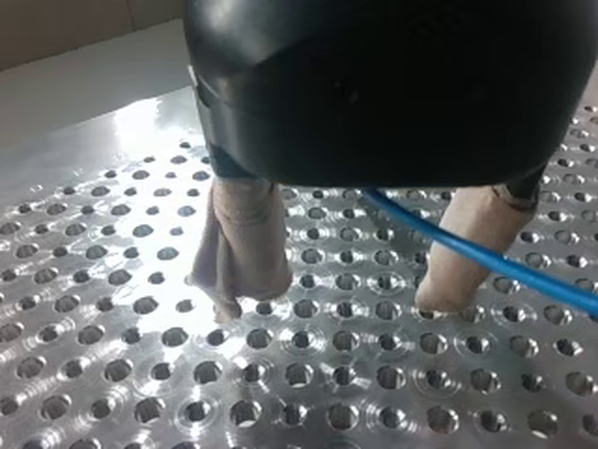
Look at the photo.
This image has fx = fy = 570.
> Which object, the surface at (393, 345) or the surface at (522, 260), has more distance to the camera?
The surface at (522, 260) sits farther back.
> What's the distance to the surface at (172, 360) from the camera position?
18.3 cm.
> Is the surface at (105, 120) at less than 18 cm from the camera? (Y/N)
N
